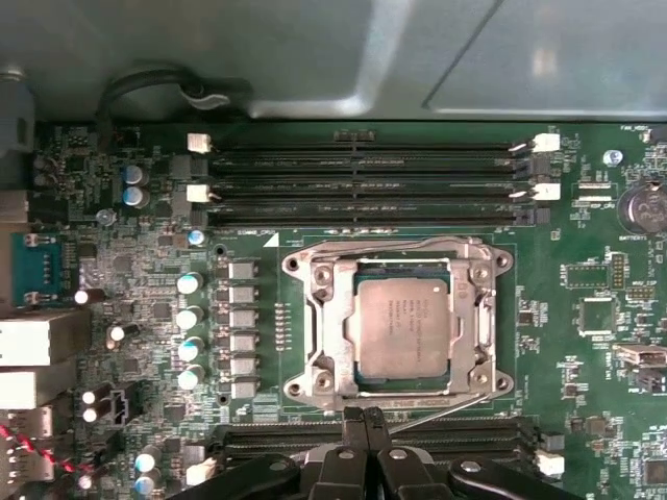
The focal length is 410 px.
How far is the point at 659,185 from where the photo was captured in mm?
181

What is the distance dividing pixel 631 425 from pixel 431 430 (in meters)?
0.096

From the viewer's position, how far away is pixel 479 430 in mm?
183

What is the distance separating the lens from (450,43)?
118 mm

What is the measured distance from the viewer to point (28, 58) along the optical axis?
0.124m

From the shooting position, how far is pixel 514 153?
0.180m

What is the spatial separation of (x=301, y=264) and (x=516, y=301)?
9.9cm

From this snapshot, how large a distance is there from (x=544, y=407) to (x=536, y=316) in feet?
0.141

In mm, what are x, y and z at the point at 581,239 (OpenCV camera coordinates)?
(114, -8, 188)

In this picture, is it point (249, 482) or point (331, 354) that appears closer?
point (249, 482)

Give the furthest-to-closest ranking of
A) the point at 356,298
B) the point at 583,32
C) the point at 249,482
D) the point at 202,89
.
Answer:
the point at 356,298 > the point at 202,89 > the point at 583,32 > the point at 249,482

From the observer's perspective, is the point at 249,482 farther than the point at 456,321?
No

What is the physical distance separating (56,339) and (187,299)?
0.050 meters

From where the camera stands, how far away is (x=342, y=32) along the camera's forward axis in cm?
12.0

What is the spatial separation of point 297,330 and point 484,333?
0.269ft

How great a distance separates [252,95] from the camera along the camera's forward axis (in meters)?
0.167

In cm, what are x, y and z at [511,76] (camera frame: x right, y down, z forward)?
(6.2, -6.3, 14.3)

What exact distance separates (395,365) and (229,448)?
0.080 meters

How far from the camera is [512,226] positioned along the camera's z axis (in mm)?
186

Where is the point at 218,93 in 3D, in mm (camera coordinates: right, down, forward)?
(-44, -63, 159)

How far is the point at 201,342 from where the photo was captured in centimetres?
18.2

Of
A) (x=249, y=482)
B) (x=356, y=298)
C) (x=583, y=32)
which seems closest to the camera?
(x=249, y=482)

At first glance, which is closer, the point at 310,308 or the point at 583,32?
the point at 583,32
